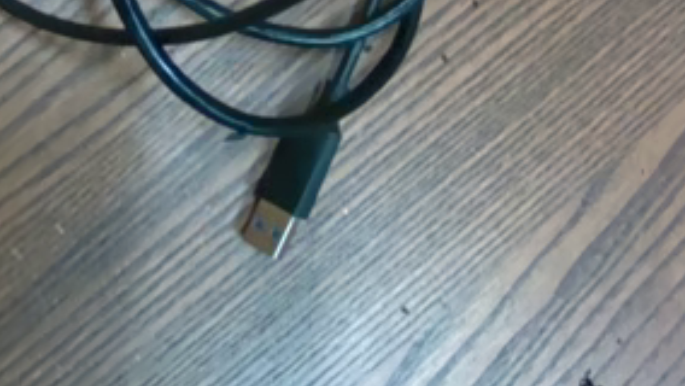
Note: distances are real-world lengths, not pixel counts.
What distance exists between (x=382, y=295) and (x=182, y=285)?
0.060 m

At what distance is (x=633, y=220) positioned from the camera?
0.264 meters

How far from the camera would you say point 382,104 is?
226mm

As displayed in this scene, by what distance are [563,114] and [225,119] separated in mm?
106

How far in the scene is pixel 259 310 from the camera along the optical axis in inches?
8.83

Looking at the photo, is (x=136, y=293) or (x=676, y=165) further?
(x=676, y=165)

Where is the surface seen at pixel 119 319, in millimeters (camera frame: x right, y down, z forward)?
(-61, 35, 210)

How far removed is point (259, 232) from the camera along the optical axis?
0.217m

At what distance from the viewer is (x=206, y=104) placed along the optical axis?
19.7cm

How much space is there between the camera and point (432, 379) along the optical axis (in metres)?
0.249

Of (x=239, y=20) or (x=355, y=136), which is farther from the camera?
(x=355, y=136)

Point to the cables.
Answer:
(150, 6)

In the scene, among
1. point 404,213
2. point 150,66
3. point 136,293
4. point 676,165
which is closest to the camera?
point 150,66

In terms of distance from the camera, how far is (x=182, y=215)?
0.691 feet

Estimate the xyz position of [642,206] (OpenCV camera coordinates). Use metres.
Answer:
(0.091, 0.004, 0.265)

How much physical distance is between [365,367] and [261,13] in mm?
109

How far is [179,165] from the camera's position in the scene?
0.208 m
